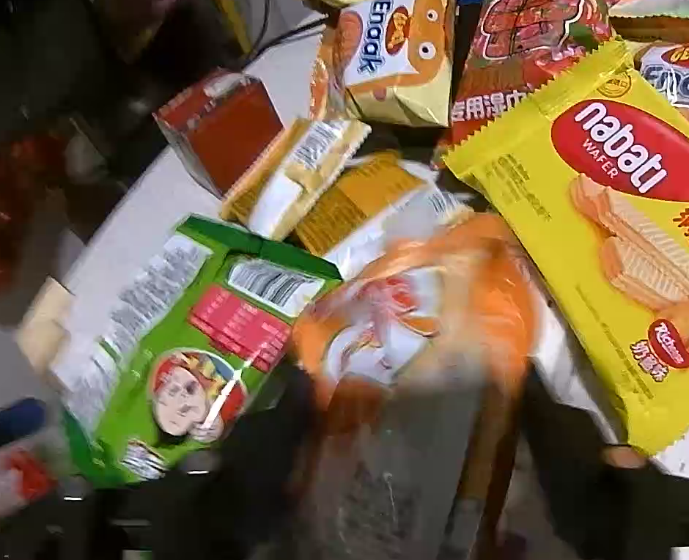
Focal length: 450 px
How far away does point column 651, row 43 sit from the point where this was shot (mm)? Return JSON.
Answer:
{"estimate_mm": 127}
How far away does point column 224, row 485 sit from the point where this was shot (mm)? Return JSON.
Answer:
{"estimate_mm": 77}
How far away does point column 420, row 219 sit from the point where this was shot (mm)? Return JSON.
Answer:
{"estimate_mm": 168}
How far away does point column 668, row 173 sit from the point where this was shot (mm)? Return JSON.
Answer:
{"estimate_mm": 104}
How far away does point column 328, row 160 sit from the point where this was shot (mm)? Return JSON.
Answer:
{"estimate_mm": 191}
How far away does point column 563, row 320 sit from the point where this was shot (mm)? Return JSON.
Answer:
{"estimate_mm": 129}
